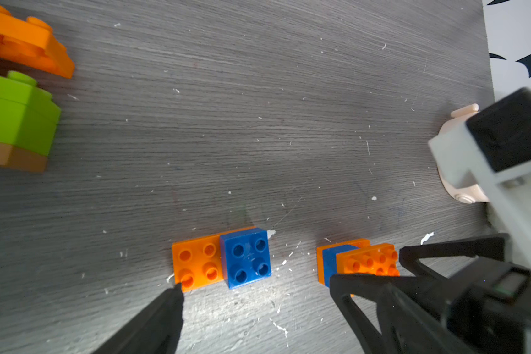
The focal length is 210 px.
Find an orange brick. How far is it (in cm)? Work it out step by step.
Position in the image: (197, 254)
Edges: (210, 235), (220, 280)
Size in the image = sqrt((220 - 210)^2 + (280 - 235)^2) = 46 px
Actual size: about 3.2 cm
Depth = focal length * actual size / size in the image = 210 * 3.2 / 46 = 14.6 cm
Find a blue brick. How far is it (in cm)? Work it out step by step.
Position in the image: (245, 248)
Edges: (221, 262), (269, 253)
Size in the image = sqrt((269 - 221)^2 + (262 - 253)^2) = 49 px
Actual size: about 3.3 cm
Depth = focal length * actual size / size in the image = 210 * 3.3 / 49 = 14.1 cm
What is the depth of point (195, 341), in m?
0.154
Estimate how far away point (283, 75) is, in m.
0.206
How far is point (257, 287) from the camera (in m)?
0.177
